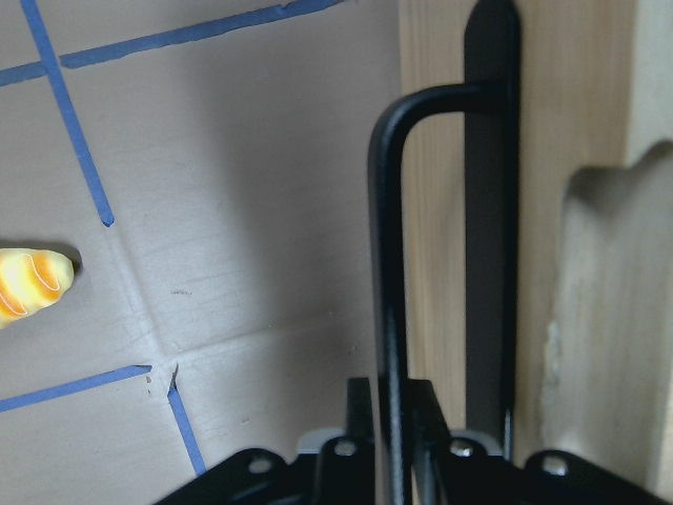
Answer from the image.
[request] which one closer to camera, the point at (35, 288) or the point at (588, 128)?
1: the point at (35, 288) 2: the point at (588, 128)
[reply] 2: the point at (588, 128)
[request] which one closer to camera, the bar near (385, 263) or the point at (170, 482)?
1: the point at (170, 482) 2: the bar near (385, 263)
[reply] 2: the bar near (385, 263)
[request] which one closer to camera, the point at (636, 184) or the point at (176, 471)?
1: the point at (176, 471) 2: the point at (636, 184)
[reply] 2: the point at (636, 184)
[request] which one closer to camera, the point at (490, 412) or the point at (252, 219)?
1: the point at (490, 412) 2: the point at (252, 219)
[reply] 1: the point at (490, 412)
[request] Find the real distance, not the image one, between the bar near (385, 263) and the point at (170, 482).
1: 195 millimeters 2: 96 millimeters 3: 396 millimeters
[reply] 3: 396 millimeters
